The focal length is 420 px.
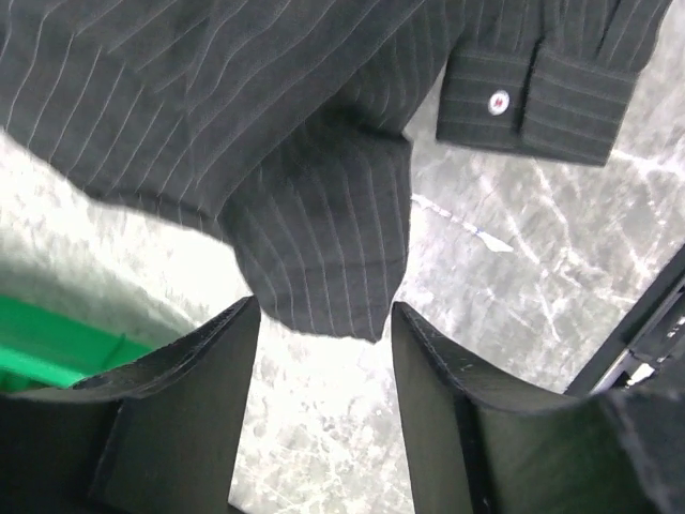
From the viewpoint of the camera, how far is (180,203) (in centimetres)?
24.9

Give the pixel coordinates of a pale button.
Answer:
(496,102)

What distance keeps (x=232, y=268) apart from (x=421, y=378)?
19.1cm

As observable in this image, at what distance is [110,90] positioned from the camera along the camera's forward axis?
0.226 m

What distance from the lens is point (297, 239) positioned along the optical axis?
0.225 metres

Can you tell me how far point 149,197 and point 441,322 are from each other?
0.203m

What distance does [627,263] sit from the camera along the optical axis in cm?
28.1

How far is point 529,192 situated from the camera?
0.260 metres

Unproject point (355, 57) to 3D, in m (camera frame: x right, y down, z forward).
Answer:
(0.006, -0.079, 0.163)

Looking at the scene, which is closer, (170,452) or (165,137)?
(170,452)

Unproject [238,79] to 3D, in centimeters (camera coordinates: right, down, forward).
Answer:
(-4.1, -7.1, 16.5)

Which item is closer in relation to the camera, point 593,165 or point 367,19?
point 367,19

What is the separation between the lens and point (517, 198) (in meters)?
0.261

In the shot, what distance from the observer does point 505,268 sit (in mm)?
276

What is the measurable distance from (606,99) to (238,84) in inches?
8.32

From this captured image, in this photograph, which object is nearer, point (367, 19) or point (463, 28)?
point (367, 19)

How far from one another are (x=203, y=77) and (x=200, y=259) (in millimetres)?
124

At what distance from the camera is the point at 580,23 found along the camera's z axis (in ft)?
0.751
